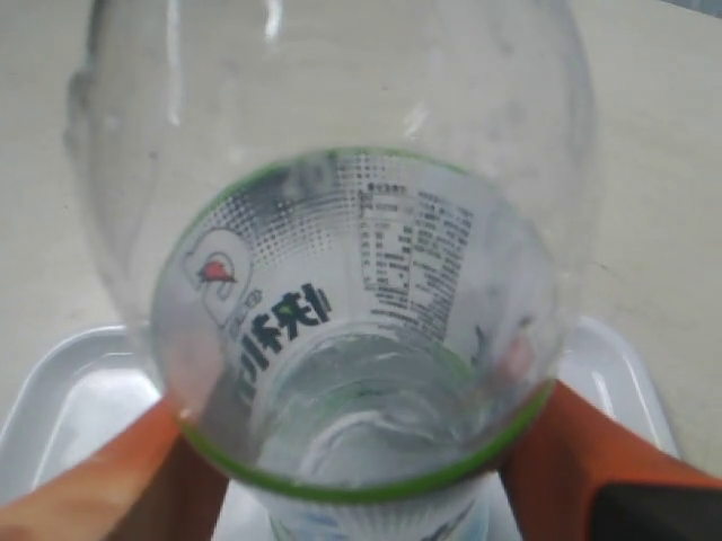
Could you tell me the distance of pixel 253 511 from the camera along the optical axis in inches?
7.85

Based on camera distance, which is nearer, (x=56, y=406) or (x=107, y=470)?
(x=107, y=470)

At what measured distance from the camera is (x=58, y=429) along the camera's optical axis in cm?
22.5

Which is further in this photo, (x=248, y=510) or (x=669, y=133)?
(x=669, y=133)

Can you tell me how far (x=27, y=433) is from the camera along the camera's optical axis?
0.224m

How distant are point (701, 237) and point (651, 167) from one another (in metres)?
0.056

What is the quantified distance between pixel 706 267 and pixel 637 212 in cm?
4.4

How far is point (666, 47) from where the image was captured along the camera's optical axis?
1.324ft

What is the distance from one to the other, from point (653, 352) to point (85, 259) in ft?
0.888

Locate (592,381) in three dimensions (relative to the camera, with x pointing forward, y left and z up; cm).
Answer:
(22.6, -9.4, -5.4)

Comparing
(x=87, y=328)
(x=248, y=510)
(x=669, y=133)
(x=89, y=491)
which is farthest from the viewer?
(x=669, y=133)

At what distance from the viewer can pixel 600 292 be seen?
0.844ft

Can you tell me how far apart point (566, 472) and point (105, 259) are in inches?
11.01

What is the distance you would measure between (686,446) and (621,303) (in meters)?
0.066

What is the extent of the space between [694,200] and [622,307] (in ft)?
0.301

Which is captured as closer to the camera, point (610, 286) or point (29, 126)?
point (610, 286)

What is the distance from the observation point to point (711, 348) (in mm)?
235

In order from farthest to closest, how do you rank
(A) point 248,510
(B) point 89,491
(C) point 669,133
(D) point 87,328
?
(C) point 669,133 > (D) point 87,328 > (A) point 248,510 > (B) point 89,491

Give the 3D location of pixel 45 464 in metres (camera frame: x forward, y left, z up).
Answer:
(0.216, 0.121, -0.083)

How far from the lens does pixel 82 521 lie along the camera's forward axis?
62mm

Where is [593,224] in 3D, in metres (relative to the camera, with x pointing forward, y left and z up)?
(0.289, -0.121, 0.012)

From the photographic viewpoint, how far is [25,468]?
21.5 centimetres

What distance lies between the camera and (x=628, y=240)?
27.9 centimetres
